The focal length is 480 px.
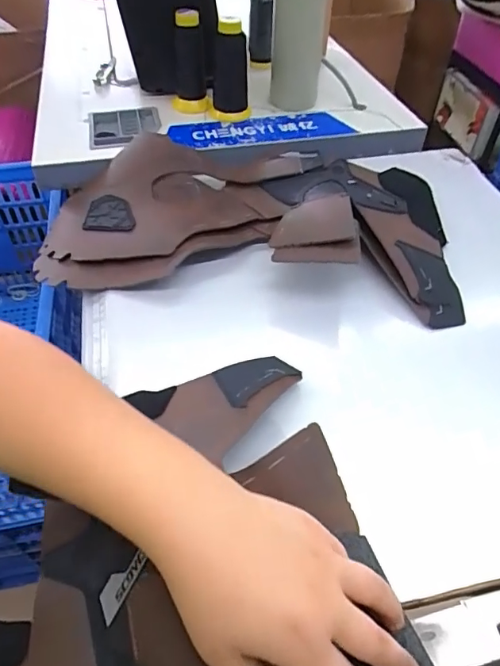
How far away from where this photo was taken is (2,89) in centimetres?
121.8

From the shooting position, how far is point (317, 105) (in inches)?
27.46

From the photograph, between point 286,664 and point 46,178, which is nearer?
point 286,664

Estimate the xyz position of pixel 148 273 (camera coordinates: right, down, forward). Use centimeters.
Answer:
(-9.9, -5.9, 46.7)

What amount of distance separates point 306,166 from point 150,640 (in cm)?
49.7

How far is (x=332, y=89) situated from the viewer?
689mm

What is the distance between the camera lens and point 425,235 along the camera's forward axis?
511 millimetres

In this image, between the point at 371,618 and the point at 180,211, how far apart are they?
41.0cm

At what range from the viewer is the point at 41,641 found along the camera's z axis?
0.275 metres

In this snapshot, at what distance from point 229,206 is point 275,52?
322mm

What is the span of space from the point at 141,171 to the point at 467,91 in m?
1.400

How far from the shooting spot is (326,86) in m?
0.689

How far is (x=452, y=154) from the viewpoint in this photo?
2.068 feet

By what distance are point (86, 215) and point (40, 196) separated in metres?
0.436

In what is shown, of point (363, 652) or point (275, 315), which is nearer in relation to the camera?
point (363, 652)

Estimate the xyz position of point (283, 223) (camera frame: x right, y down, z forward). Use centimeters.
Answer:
(3.4, -11.2, 48.5)

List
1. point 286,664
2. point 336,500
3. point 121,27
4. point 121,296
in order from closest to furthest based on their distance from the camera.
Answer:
point 286,664, point 336,500, point 121,296, point 121,27

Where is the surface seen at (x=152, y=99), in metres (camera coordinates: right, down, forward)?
(-0.143, -0.343, 0.701)

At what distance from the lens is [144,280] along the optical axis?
46.6 cm

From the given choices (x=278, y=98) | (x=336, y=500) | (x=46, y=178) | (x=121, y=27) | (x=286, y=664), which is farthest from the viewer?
(x=278, y=98)

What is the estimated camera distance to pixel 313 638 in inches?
9.11

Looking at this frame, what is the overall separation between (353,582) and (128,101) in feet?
2.381

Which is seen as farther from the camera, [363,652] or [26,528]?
[26,528]
